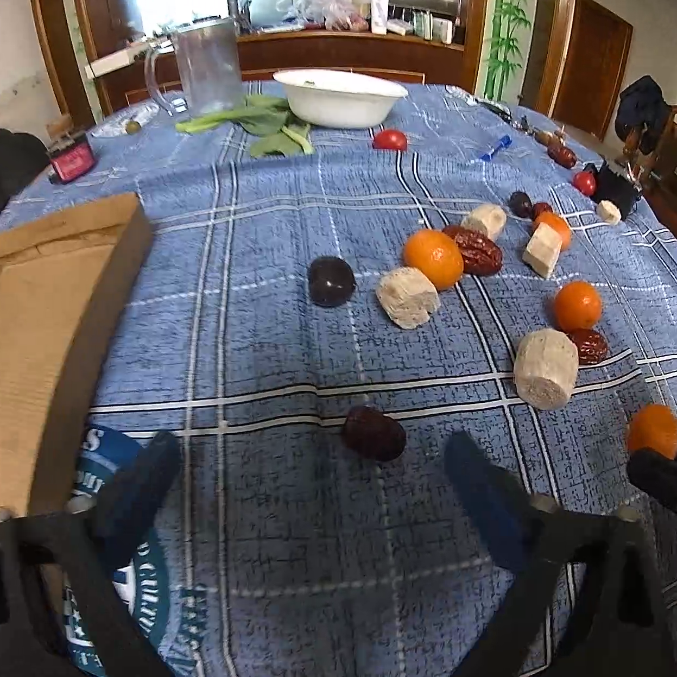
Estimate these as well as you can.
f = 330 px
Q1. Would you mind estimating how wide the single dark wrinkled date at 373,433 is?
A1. 2.0 cm.

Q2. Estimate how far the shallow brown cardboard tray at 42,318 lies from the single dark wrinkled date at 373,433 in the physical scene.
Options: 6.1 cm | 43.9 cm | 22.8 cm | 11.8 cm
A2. 22.8 cm

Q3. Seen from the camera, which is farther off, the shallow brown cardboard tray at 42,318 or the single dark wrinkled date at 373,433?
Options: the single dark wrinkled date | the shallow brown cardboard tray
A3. the shallow brown cardboard tray

